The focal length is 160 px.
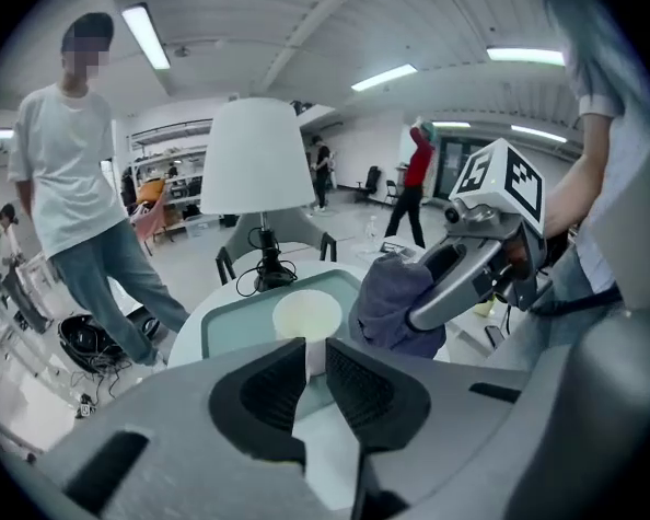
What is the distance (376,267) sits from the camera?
137mm

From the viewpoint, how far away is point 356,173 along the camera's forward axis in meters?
4.663

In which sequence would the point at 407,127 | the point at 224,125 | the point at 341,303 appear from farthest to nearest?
1. the point at 407,127
2. the point at 341,303
3. the point at 224,125

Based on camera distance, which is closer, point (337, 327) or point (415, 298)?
point (415, 298)

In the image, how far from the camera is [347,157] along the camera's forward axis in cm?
461.9

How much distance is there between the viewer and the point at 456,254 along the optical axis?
0.476 feet

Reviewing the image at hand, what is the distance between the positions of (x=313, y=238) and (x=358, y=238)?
1.711m

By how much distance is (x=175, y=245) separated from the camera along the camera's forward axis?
2039mm

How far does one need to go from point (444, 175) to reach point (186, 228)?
7005mm

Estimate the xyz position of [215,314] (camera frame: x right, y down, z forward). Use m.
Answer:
(-0.219, 0.111, 0.284)

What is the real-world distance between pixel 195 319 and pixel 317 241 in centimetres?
63.4

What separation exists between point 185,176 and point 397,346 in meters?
3.597

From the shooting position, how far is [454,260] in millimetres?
154

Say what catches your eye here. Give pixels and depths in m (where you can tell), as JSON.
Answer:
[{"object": "mug", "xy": [306, 312], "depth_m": 0.190}, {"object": "person", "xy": [70, 187]}]

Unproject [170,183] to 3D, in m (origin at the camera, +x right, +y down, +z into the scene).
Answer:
(-2.729, -1.364, 2.085)

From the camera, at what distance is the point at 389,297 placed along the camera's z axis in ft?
0.430

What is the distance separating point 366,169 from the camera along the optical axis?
14.486 ft

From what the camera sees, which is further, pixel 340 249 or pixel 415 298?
pixel 340 249
